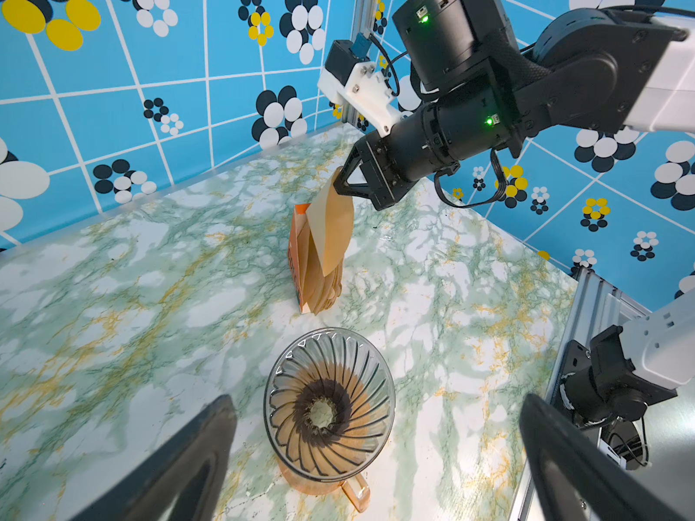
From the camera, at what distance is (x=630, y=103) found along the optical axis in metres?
0.164

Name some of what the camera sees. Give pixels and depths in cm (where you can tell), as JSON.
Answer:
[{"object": "orange-topped pack", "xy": [308, 279], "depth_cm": 46.1}, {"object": "thin tan paper coffee filter", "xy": [331, 226], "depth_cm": 36.9}, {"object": "amber glass carafe", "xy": [309, 484]}]

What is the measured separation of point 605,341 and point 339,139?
0.683m

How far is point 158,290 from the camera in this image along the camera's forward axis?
46.2 cm

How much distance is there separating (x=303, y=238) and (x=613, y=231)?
0.626 metres

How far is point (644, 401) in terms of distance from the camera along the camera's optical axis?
0.329 metres

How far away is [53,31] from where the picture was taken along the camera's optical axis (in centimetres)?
38.7

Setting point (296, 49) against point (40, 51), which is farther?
point (296, 49)

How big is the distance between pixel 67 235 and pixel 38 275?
0.070m

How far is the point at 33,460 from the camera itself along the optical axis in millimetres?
343

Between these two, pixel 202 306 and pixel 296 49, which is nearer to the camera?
pixel 202 306

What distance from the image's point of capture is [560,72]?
0.164 meters

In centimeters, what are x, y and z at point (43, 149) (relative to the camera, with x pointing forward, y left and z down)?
(45.1, 42.7, -14.9)

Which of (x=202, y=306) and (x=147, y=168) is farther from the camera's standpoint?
(x=147, y=168)

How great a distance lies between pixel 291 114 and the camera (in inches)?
28.48

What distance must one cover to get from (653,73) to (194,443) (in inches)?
10.93

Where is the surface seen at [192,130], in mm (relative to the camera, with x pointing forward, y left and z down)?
(578, 294, -236)

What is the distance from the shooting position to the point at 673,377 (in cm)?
29.7
